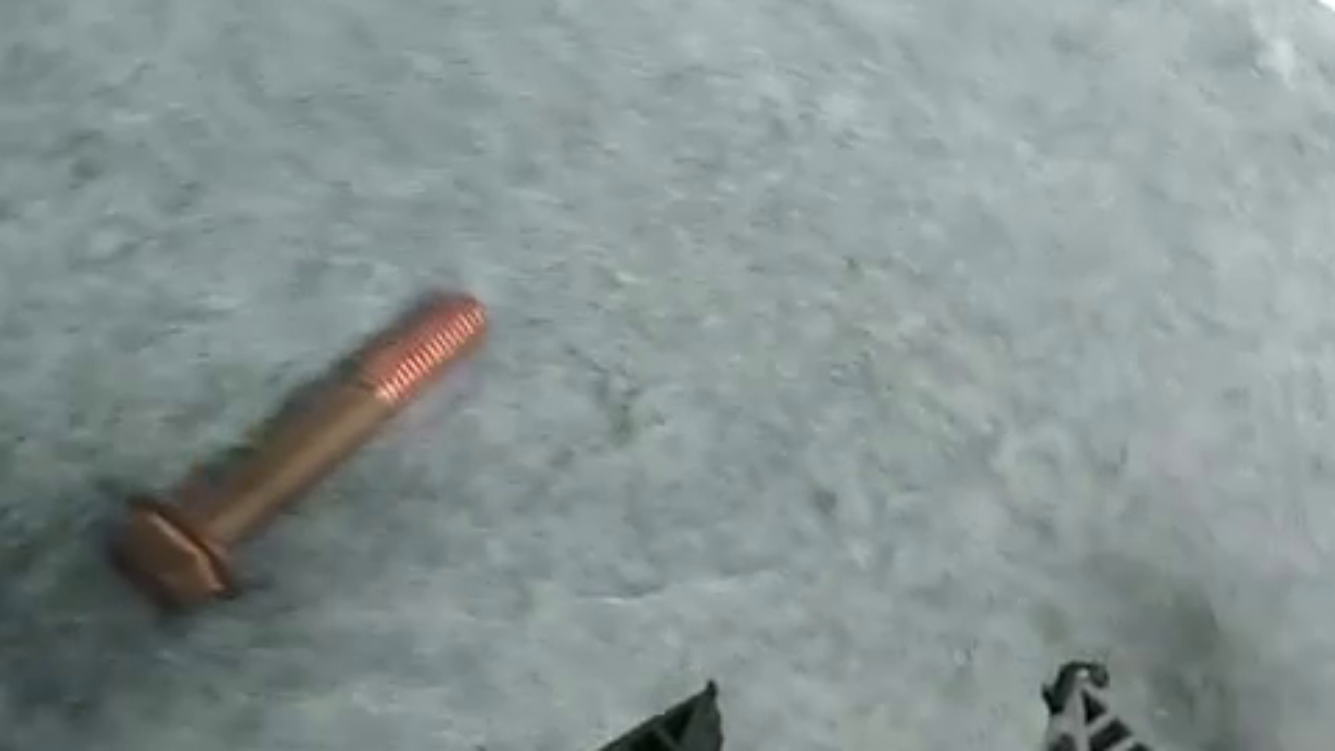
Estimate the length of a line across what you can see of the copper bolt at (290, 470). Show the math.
Actual size ≈ 7.3 cm
Endpoints: (130, 581), (485, 336)
Size in the image = √((485 - 130)² + (581 - 336)²) = 431 px
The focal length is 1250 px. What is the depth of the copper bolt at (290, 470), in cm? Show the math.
Depth = focal length · actual size / size in the image = 1250 · 7.3 / 431 = 21.2 cm
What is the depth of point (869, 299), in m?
0.270
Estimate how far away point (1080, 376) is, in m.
0.284
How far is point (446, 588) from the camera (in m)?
0.211
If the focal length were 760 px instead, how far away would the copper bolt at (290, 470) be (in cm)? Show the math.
Depth = focal length · actual size / size in the image = 760 · 7.3 / 431 = 12.9 cm
